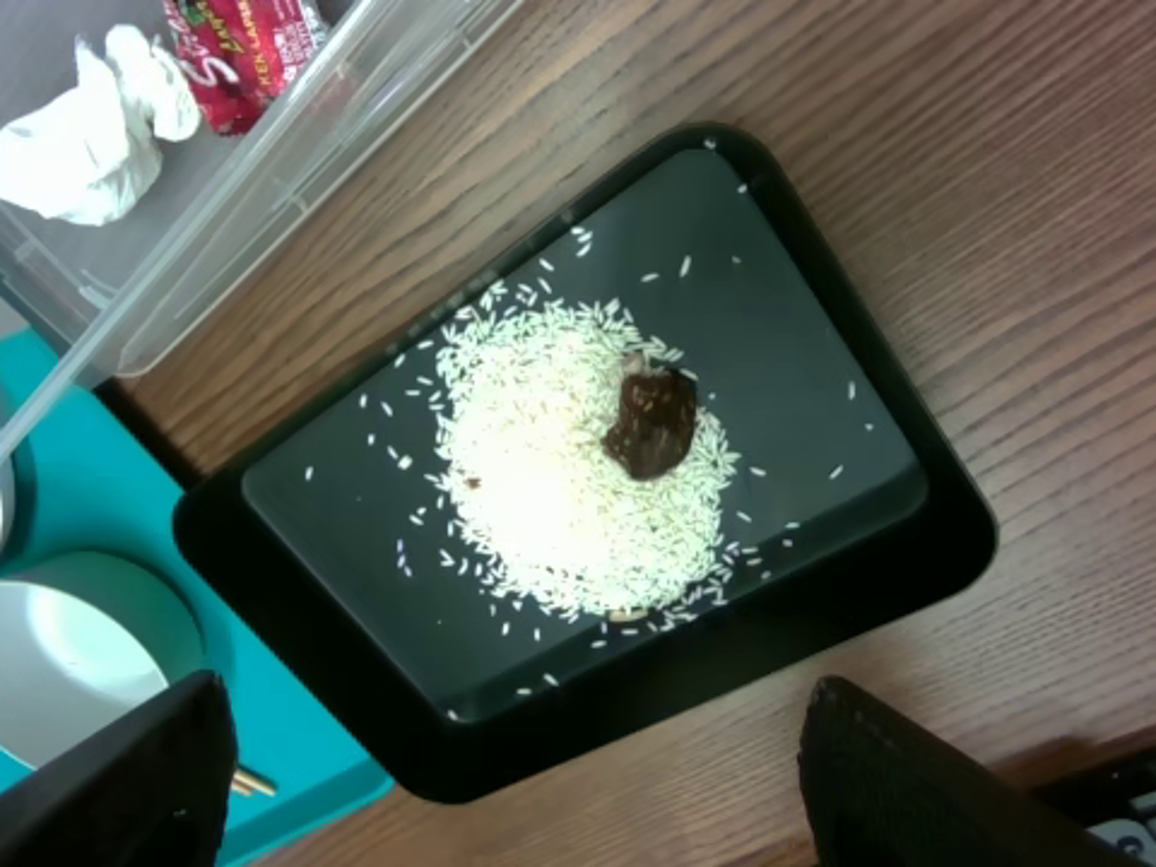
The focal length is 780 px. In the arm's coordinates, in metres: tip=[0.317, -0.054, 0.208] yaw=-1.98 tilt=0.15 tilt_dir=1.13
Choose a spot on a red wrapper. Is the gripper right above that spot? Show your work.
Red wrapper: at (244, 39)
Spot straight below the gripper: (606, 289)
Error right in the picture ≈ -0.122 m
Error up in the picture ≈ 0.082 m
Picture right, in the arm's axes = (cos(yaw), sin(yaw)) = (cos(-1.98), sin(-1.98)) = (-0.398, -0.917)
Picture up, in the arm's axes = (-sin(yaw), cos(yaw)) = (0.917, -0.398)
Move = error right · picture right + error up · picture up = -0.122 · (-0.398, -0.917) + 0.082 · (0.917, -0.398) = (0.124, 0.079) m
Target = tip + move = (0.317, -0.054) + (0.124, 0.079) = (0.441, 0.025) m
Distance to move = √(0.124² + 0.079²) = 0.147 m
Lined up (within 0.02 m)? 0.147 ≥ 0.02, so no
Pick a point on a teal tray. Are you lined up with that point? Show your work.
Teal tray: at (95, 490)
Spot straight below the gripper: (606, 289)
Error right in the picture ≈ -0.235 m
Error up in the picture ≈ -0.107 m
Picture right, in the arm's axes = (cos(yaw), sin(yaw)) = (cos(-1.98), sin(-1.98)) = (-0.398, -0.917)
Picture up, in the arm's axes = (-sin(yaw), cos(yaw)) = (0.917, -0.398)
Move = error right · picture right + error up · picture up = -0.235 · (-0.398, -0.917) + (-0.107) · (0.917, -0.398) = (-0.005, 0.258) m
Target = tip + move = (0.317, -0.054) + (-0.005, 0.258) = (0.312, 0.204) m
Distance to move = √((-0.005)² + 0.258²) = 0.258 m
Lined up (within 0.02 m)? 0.258 ≥ 0.02, so no
